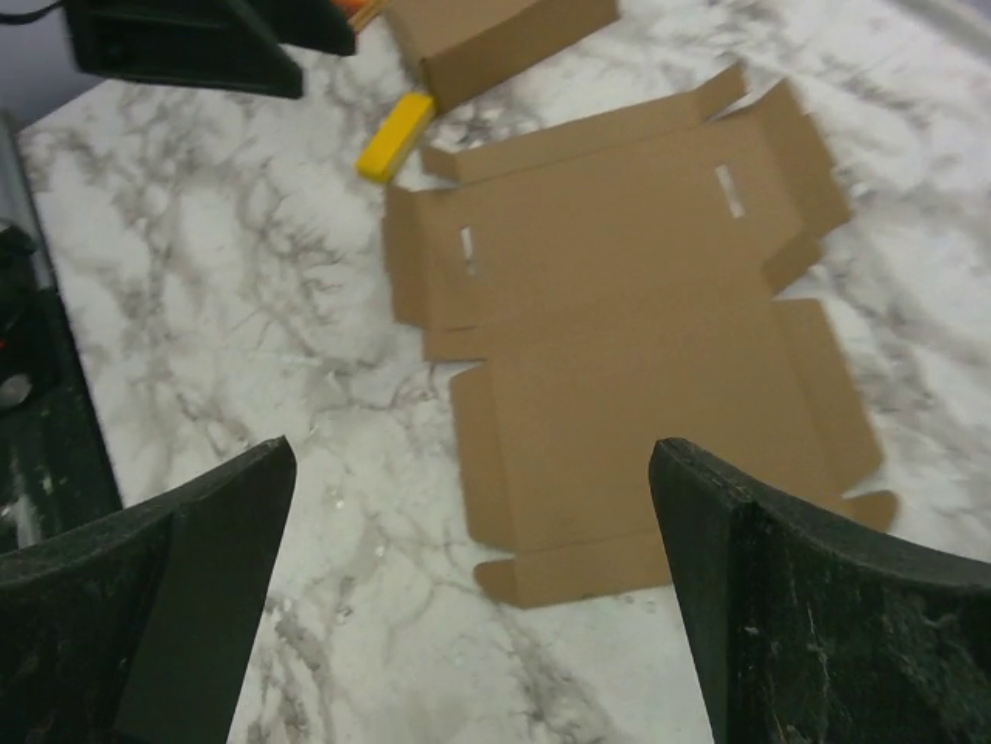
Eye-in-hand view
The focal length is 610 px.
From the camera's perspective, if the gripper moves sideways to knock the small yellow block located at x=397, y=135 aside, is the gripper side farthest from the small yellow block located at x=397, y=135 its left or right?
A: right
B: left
A
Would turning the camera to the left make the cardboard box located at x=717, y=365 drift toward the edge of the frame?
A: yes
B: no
A
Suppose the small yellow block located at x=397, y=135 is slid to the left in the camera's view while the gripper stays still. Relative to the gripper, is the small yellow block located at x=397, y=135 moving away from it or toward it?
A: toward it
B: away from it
B
